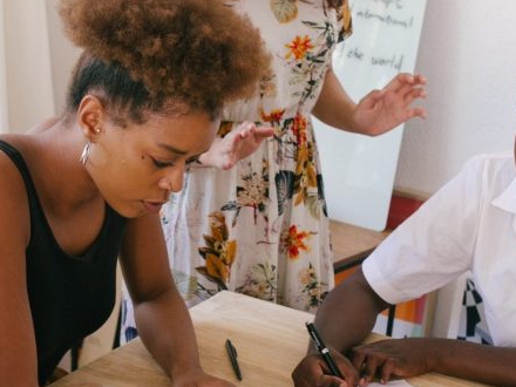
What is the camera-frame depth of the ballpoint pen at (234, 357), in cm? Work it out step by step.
Edge pixels: (227, 339), (239, 381)
Real size across the view ≈ 6.7 cm
Size in pixels = sqrt((239 - 227)^2 + (381 - 339)^2) = 44 px
Focal length ≈ 1050 px
Distance = focal length * real size / size in pixels = 1050 * 6.7 / 44 = 159.9 cm
